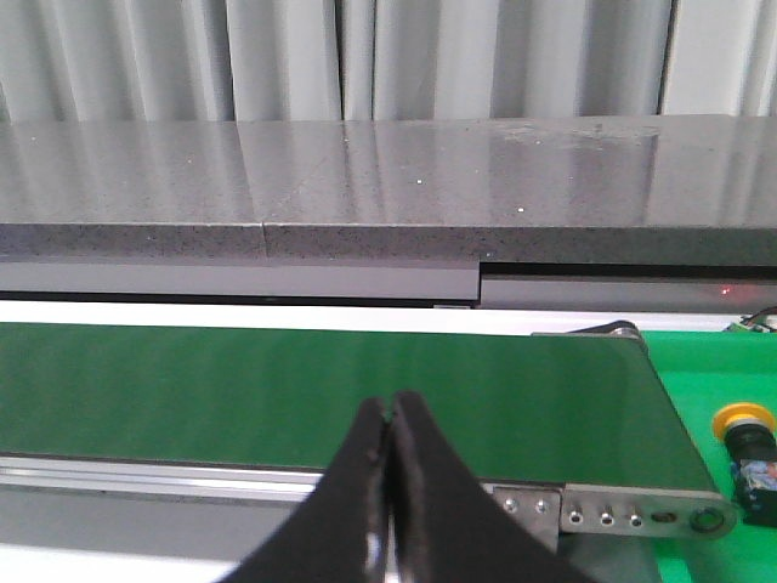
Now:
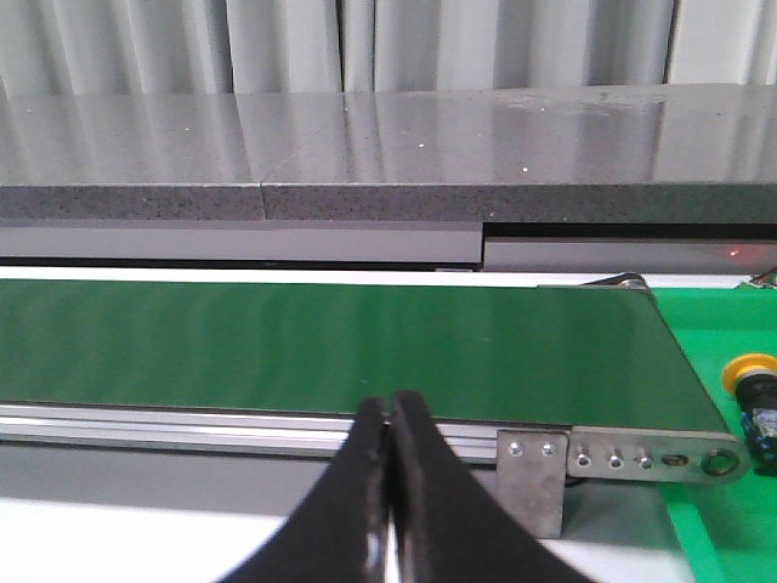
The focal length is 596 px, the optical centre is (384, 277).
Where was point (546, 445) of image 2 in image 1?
[540, 502]
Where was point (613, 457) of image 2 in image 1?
[604, 514]
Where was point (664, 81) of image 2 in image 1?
[658, 112]
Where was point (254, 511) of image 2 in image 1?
hidden
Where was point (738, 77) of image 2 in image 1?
[731, 107]
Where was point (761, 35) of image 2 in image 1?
[753, 68]
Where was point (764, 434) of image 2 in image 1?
[751, 485]
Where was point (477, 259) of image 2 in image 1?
[475, 296]
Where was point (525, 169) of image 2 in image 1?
[520, 209]
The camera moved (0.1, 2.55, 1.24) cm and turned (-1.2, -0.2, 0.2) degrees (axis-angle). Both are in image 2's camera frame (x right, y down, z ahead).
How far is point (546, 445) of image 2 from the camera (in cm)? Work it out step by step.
In image 1: (540, 502)
Lens distortion: small
Corrected for the turn = (540, 502) rotated by (1.2, 0.2, -0.2) degrees = (542, 488)
Disparity in y = 488 - 445 = 43 px
Pixels from centre = 488 - 277 = 211 px
Depth = (focal length × move down - pixels from centre × move ahead) / disparity = (596 × 2.55 - 211 × 1.24) / 43 = (1519.8 - 261.64) / 43 = 1258.16 / 43 = 29.3 cm
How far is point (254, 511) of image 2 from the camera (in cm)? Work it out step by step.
In image 1: hidden, so can't triangulate
Depth ≈ 33.9 cm
